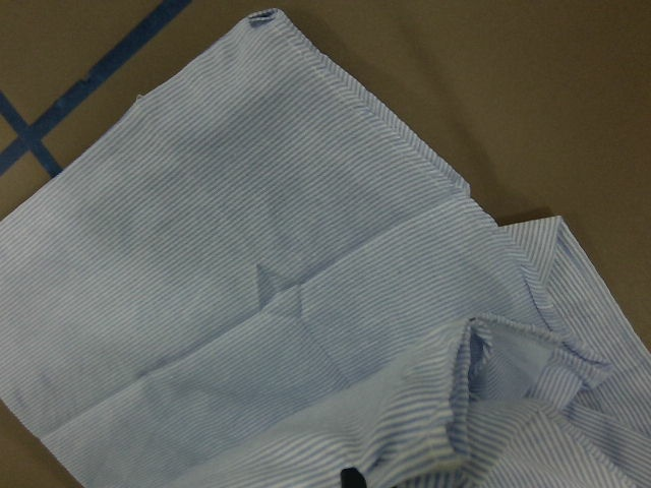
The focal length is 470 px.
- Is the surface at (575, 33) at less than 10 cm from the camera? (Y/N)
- N
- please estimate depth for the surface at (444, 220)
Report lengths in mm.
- 246 mm
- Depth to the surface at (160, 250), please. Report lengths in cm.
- 27.8 cm
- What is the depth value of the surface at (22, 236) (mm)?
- 290 mm
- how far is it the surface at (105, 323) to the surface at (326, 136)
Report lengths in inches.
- 7.3 in
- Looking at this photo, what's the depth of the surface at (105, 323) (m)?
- 0.299 m
